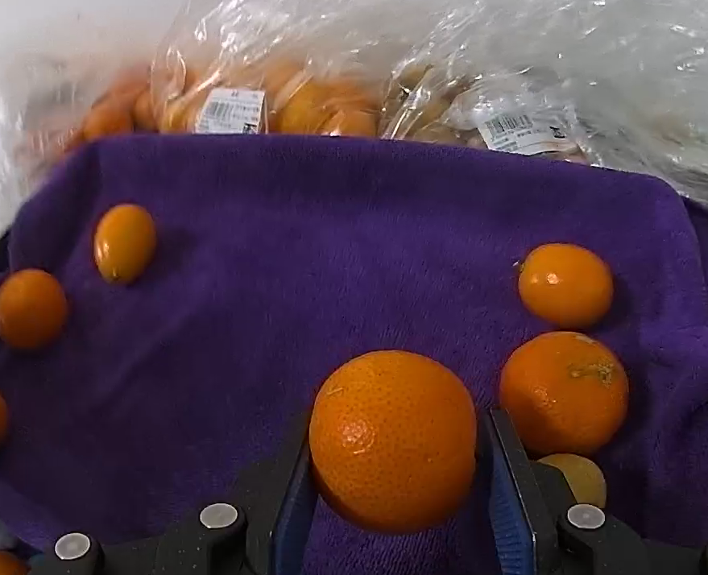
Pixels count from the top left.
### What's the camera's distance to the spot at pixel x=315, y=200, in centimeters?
That's 24.3 cm.

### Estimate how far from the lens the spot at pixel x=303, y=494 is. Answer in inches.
That's 3.6 in.

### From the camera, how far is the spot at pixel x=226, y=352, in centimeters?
It's about 19.0 cm away.

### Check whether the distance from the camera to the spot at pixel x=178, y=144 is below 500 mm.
yes

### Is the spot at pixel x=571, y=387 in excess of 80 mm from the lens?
yes

